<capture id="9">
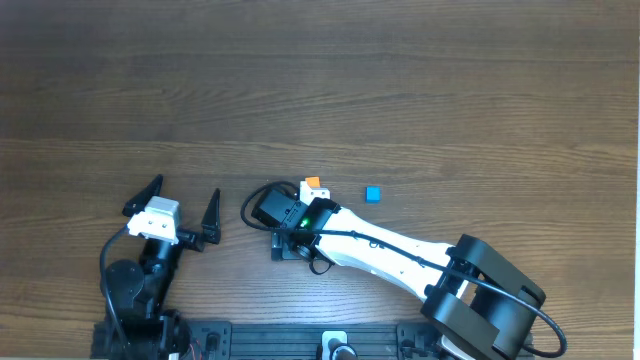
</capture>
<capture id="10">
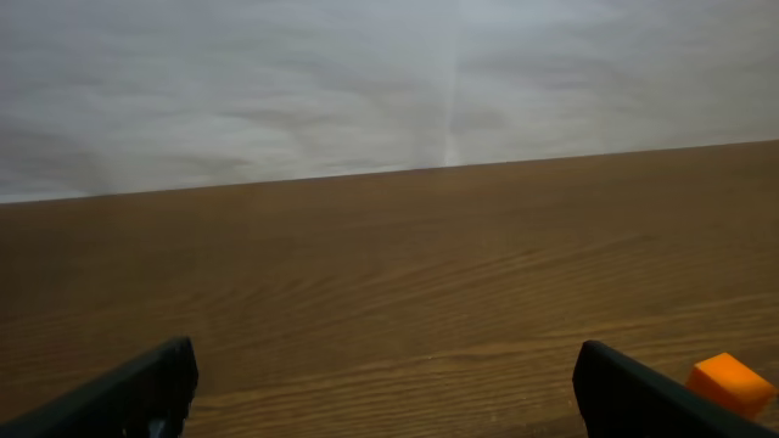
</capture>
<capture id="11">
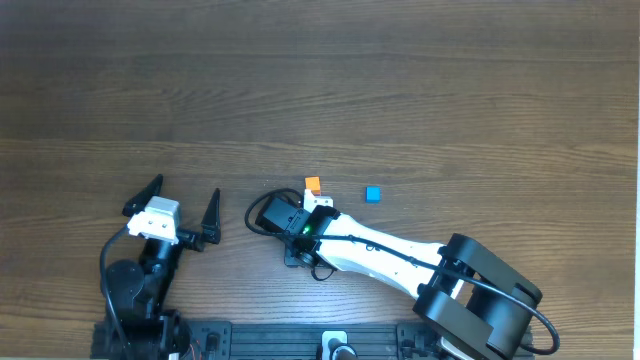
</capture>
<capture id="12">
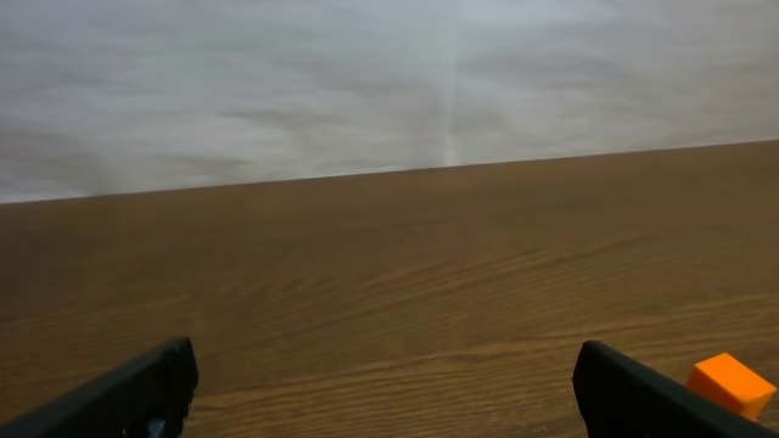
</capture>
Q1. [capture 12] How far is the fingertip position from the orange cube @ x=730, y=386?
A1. That's about 234 mm.

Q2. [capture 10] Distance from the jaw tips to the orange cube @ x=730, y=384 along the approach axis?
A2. Roughly 96 mm ahead of the tips.

